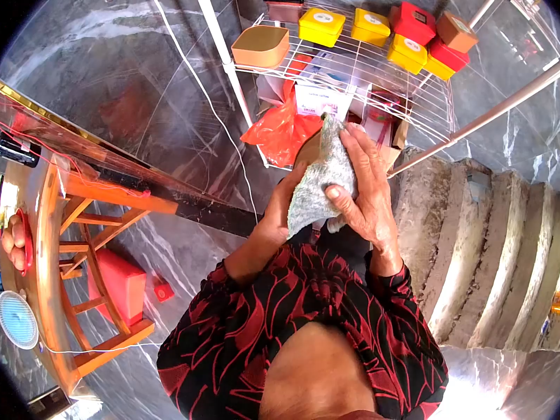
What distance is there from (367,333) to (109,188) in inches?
34.21

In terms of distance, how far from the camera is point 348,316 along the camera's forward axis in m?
0.252

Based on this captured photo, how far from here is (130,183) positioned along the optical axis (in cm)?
125.3

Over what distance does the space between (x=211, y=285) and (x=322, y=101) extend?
1.568 ft

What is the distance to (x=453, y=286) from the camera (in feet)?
2.748

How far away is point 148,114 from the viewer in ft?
1.285

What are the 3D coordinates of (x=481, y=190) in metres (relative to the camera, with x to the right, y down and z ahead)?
(1.210, -0.123, 0.869)

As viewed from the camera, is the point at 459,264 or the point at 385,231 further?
the point at 459,264

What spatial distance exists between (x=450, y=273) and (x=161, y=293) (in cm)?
167.5

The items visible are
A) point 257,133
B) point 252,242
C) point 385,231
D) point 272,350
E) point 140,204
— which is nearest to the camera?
point 272,350

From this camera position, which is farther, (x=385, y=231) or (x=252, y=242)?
(x=252, y=242)

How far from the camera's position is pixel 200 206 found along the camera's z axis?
1214mm

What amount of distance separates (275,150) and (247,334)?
0.419m

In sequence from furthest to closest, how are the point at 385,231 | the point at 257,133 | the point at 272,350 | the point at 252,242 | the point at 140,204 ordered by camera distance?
the point at 140,204, the point at 257,133, the point at 252,242, the point at 385,231, the point at 272,350

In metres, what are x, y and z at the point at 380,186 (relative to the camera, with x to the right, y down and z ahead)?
(0.121, -0.028, 0.240)

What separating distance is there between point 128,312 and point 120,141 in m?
1.221

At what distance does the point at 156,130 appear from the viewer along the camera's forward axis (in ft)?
1.442

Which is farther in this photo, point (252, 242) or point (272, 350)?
point (252, 242)

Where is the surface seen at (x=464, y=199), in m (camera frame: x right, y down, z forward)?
(1.044, -0.063, 0.890)

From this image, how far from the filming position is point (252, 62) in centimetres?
39.2

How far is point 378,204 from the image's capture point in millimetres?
239

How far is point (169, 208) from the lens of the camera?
1.152 meters

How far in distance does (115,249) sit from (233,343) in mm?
1500
